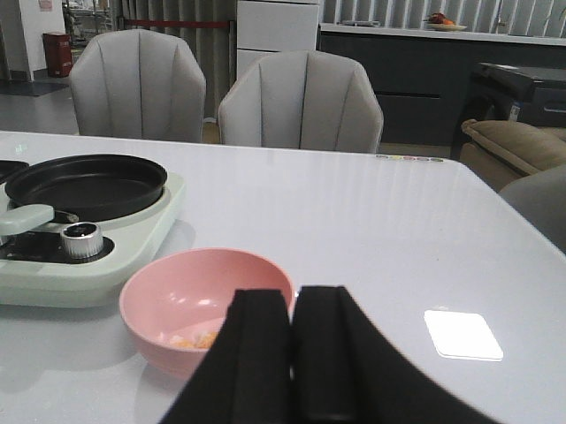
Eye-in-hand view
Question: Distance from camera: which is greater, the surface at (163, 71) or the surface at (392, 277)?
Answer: the surface at (163, 71)

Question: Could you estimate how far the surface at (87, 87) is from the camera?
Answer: 1606 mm.

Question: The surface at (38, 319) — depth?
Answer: It's 385 mm away.

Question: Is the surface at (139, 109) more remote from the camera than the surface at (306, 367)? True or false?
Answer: True.

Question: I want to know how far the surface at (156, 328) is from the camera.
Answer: The depth is 353 mm.

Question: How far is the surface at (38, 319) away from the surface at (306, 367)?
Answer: I'd say 377 mm.

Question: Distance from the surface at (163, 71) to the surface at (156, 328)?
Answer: It's about 1525 mm.

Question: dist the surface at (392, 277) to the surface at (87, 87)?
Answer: It comes to 1483 mm.

